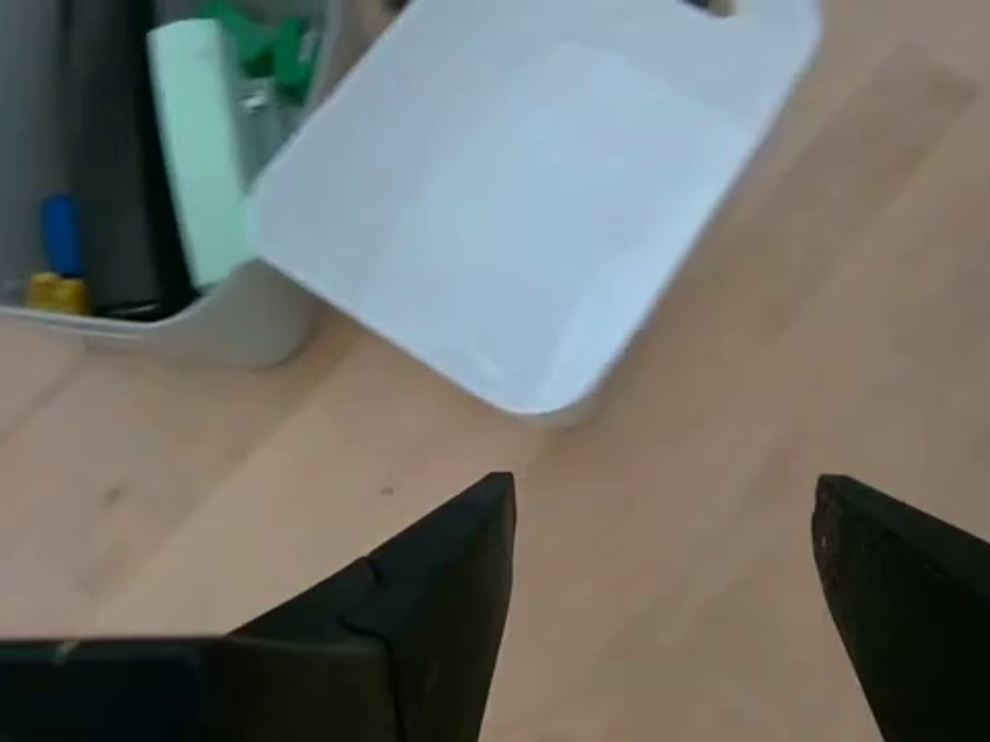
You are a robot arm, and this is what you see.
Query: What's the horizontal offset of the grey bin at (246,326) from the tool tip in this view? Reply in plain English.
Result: Measured sideways from the fingers, the position of the grey bin at (246,326) is 14.4 cm to the left.
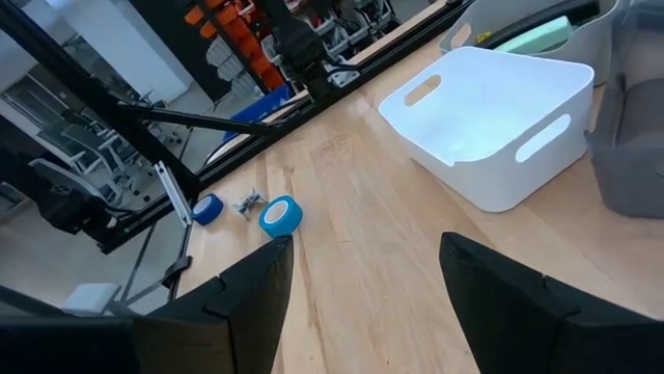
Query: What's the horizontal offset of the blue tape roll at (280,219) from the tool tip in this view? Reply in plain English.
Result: Measured sideways from the fingers, the position of the blue tape roll at (280,219) is 8.5 cm to the left.
